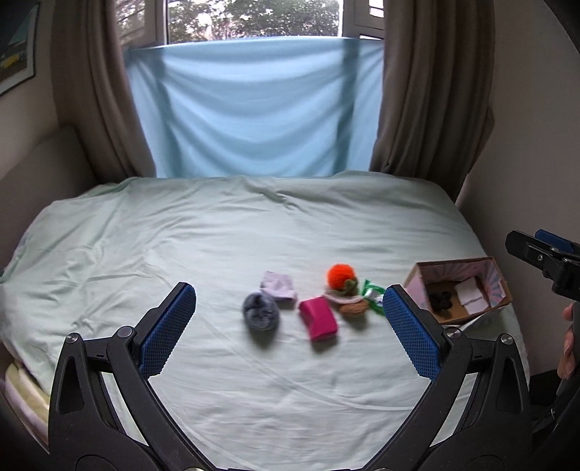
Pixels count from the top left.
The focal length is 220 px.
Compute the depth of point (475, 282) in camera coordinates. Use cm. 50.7 centimeters.
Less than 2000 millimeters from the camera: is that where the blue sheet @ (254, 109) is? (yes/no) Yes
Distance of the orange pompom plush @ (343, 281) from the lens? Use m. The depth is 0.518 meters.
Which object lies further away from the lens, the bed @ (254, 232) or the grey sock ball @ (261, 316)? Looks like the bed.
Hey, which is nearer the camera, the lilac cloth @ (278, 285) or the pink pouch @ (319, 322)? The pink pouch is closer.
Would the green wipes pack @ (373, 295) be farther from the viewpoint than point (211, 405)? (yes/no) Yes
